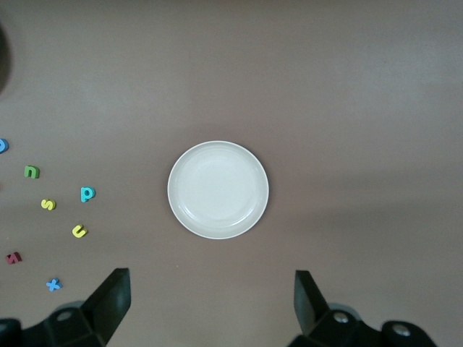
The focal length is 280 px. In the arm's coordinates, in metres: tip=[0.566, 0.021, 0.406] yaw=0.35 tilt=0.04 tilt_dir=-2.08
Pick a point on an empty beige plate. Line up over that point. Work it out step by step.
Empty beige plate: pixel (218, 189)
Spot straight below the gripper: (231, 175)
Error right in the image ~ -0.028 m
Error up in the image ~ -0.027 m
Image right, in the arm's axes = (cos(yaw), sin(yaw)) = (cos(0.35), sin(0.35)) = (0.939, 0.343)
Image up, in the arm's axes = (-sin(yaw), cos(yaw)) = (-0.343, 0.939)
Move = error right * image right + error up * image up = -0.028 * (0.939, 0.343) + (-0.027) * (-0.343, 0.939) = (-0.017, -0.035) m
Goal = tip + move = (0.566, 0.021) + (-0.017, -0.035) = (0.549, -0.014) m
Length of the move = sqrt((-0.017)**2 + (-0.035)**2) = 0.039 m
Lined up before moving (within 0.02 m)? 0.039 >= 0.02, so no
